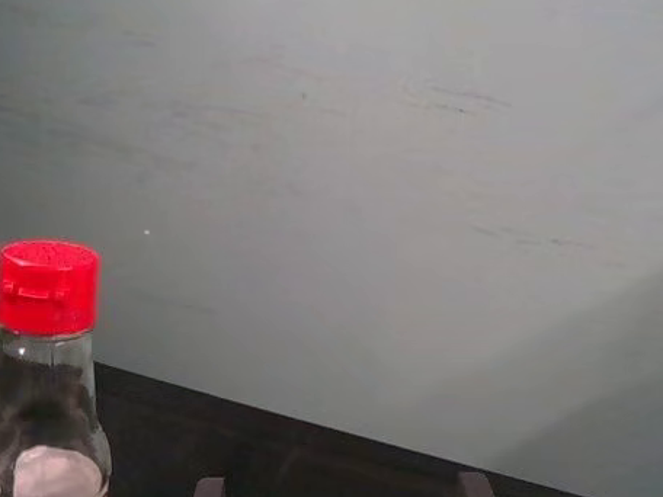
Could you figure out which of the spot at pixel (220, 108) and the bottle located at (38, 457) is farther away? Tell me briefly.
Probably the spot at pixel (220, 108).
Q: distance between the spot at pixel (233, 54) and the bottle located at (38, 457)? Answer in m. Tell me briefly.
Roughly 0.593 m in a straight line.
the depth at the spot at pixel (332, 221)? Answer in m. Tell me briefly.
Looks like 0.712 m.
Give me the depth of the spot at pixel (316, 148). Answer in m. Answer in a sentence.
The camera is 0.698 m from the spot at pixel (316, 148).
Where along the depth axis is the spot at pixel (233, 54), counting from the camera? Answer in m. Answer in a sentence.
It's 0.690 m away.
Roughly how far is the spot at pixel (332, 221) from the spot at pixel (497, 0) in the actual scene? Answer in m. Answer in a sentence.
That's roughly 0.302 m.
distance from camera to the spot at pixel (429, 106)? Answer in m. Tell me briefly.
Looks like 0.668 m.
